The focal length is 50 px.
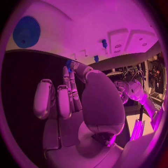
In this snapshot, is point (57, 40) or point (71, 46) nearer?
point (57, 40)

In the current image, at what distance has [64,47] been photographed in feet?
0.381

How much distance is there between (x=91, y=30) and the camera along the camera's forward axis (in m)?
0.078

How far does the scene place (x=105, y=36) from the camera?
9.3 centimetres

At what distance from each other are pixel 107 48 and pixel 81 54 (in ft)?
0.331

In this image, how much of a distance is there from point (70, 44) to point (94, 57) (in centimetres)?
12.5

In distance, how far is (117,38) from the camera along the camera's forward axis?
84mm

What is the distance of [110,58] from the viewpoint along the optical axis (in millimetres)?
227

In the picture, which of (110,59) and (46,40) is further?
(110,59)

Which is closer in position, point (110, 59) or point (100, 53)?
point (100, 53)

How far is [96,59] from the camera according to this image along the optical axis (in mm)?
197

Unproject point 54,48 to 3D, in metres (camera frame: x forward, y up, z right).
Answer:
(0.107, 0.081, -0.081)

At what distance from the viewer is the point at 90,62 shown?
274 mm

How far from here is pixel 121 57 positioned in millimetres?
216

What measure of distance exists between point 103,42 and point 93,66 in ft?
0.833

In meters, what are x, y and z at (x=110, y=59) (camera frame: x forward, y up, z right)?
(0.236, 0.116, 0.161)

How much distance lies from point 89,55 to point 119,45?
12.2cm

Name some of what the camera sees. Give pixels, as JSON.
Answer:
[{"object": "blue gear", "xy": [26, 32]}]
